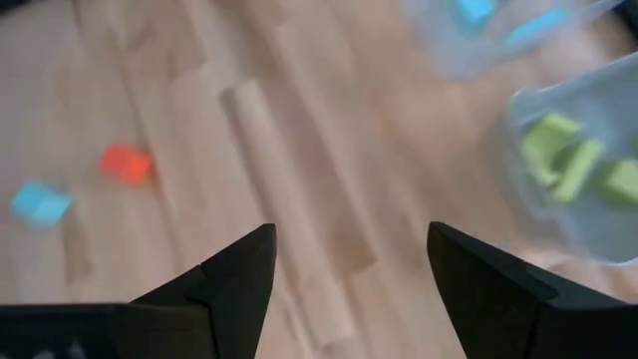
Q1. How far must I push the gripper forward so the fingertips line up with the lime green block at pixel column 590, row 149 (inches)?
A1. The lime green block at pixel column 590, row 149 is 6.9 in ahead.

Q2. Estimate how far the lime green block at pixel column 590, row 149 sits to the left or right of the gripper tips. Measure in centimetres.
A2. For the lime green block at pixel column 590, row 149: 21.9 cm right.

